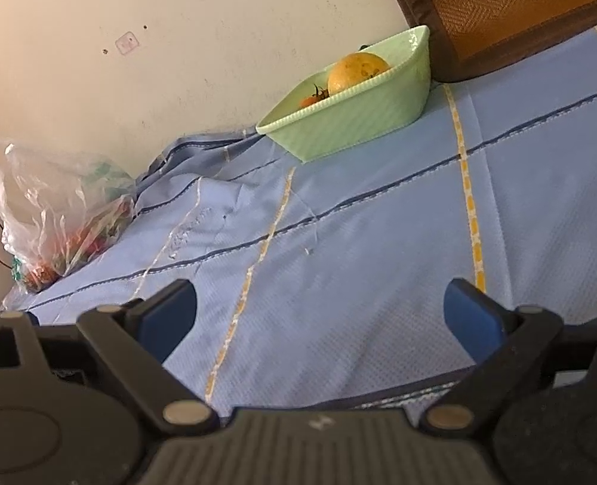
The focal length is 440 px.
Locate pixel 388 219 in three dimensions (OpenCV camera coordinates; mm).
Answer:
(55, -13, 268)

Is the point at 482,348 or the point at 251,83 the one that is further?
the point at 251,83

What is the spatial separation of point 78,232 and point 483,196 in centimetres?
52.4

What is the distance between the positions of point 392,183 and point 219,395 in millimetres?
176

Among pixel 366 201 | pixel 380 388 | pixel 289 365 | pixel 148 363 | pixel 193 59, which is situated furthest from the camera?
pixel 193 59

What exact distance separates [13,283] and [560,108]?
99.2 cm

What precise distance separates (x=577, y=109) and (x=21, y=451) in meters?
0.304

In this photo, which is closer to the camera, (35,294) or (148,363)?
(148,363)

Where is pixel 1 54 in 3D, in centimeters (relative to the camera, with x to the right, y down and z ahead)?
(-48.7, -28.2, 55.3)

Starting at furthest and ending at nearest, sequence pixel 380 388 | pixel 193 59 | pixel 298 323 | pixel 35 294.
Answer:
pixel 35 294 > pixel 193 59 > pixel 298 323 > pixel 380 388

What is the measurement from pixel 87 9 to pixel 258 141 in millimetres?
308

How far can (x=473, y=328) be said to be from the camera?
10.8 cm

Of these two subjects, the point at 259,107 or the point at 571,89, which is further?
the point at 259,107

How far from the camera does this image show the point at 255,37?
50.3 centimetres

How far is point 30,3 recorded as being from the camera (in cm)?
49.6

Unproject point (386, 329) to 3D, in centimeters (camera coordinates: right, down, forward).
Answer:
(4.1, 4.2, 20.4)

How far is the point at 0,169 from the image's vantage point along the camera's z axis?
1.654 ft

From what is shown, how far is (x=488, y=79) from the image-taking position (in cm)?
33.7

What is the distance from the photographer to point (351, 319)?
0.733ft

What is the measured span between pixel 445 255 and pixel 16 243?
1.951 ft

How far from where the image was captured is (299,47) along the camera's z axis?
1.657 feet

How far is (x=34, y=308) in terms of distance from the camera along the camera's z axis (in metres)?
0.549

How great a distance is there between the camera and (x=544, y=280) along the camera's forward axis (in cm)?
16.9
